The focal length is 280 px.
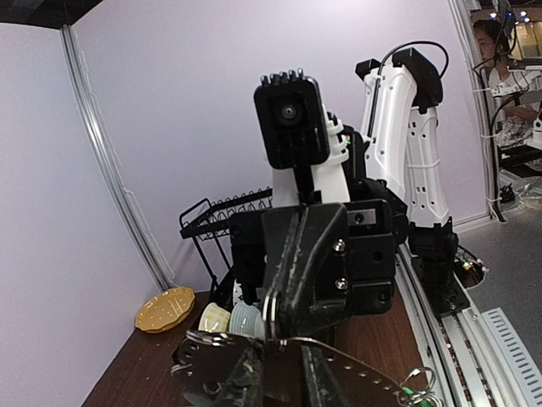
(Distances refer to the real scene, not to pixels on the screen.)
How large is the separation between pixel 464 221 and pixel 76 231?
3.318ft

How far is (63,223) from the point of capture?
56.9 cm

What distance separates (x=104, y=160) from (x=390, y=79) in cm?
78.9

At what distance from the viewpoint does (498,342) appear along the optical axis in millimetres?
317

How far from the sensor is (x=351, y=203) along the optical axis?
170mm

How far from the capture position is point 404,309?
480 millimetres

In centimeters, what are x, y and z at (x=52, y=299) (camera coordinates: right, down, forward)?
(-51.4, 19.8, 48.2)

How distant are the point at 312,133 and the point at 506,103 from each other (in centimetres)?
68.0

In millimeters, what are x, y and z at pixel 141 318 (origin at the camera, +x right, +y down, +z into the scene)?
(-392, 303, 710)

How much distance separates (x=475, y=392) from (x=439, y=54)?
672 mm

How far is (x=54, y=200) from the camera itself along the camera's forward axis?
21.90 inches

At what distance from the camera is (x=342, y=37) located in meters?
0.56

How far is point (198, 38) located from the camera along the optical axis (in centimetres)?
60.3

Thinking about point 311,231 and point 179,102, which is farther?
point 179,102

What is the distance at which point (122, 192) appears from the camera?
77.8 cm

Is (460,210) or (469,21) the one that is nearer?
(469,21)

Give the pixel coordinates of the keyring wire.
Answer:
(429, 397)

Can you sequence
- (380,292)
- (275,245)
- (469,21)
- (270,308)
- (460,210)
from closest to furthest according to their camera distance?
1. (270,308)
2. (275,245)
3. (380,292)
4. (469,21)
5. (460,210)
